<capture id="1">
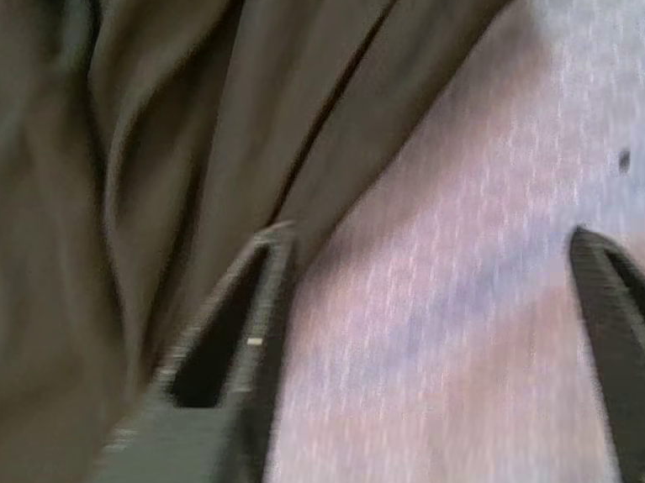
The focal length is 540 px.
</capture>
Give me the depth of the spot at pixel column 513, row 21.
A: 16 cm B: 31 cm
A: 16 cm
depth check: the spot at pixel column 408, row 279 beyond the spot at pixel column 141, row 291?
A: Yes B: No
B: No
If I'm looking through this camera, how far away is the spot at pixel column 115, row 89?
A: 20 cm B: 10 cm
A: 20 cm
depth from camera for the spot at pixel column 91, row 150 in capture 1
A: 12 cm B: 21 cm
B: 21 cm
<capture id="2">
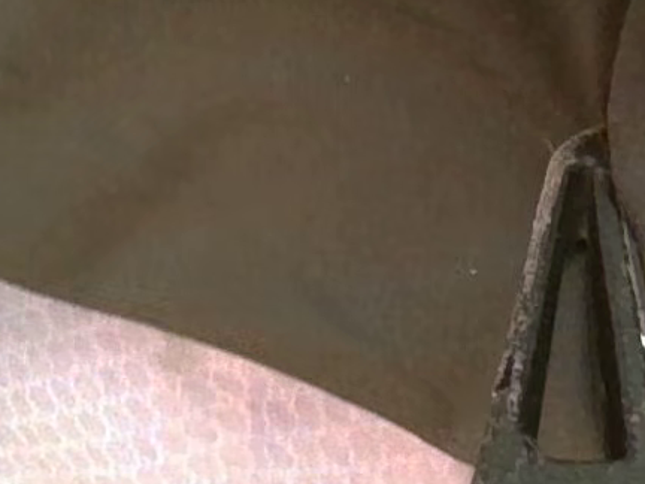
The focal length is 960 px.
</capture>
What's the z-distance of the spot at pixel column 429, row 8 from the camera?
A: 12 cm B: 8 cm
A: 12 cm
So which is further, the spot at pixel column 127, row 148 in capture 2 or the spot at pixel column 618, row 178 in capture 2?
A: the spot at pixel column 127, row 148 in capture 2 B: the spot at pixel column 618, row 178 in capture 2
A: the spot at pixel column 127, row 148 in capture 2
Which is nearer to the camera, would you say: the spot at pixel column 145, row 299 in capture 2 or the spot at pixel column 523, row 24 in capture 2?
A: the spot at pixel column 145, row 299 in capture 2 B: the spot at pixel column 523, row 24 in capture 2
B: the spot at pixel column 523, row 24 in capture 2
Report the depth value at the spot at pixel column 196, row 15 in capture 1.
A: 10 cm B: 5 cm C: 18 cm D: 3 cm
C: 18 cm
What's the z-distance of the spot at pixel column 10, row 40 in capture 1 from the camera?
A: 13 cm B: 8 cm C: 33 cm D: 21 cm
D: 21 cm
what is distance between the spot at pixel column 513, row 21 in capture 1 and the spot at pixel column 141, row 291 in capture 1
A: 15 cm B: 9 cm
A: 15 cm
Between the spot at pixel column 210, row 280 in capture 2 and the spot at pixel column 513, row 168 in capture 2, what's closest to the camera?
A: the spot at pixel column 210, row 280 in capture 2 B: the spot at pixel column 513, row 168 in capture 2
B: the spot at pixel column 513, row 168 in capture 2
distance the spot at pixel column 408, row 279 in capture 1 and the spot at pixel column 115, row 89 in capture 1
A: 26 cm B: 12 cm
B: 12 cm
